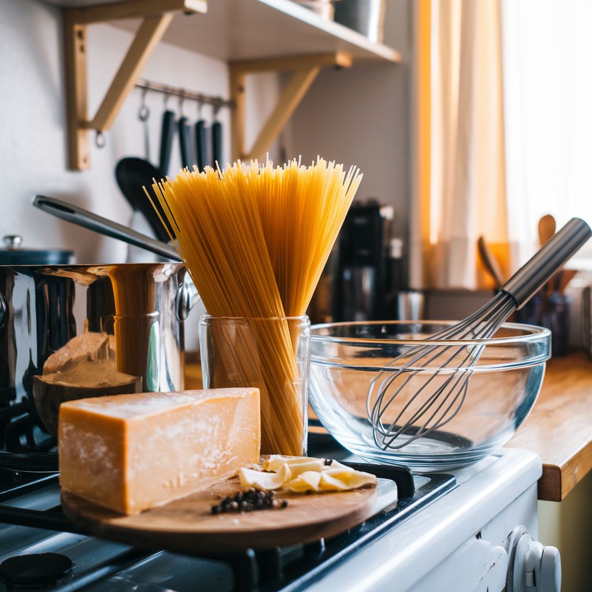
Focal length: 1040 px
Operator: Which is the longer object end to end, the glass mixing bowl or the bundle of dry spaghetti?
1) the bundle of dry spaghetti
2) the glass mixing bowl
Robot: 1) the bundle of dry spaghetti
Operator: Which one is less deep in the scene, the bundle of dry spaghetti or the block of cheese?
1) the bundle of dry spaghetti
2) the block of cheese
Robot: 2) the block of cheese
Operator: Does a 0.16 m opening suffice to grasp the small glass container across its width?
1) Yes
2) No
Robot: 1) Yes
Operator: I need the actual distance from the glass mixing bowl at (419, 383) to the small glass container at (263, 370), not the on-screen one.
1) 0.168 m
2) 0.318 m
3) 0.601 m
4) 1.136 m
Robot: 1) 0.168 m
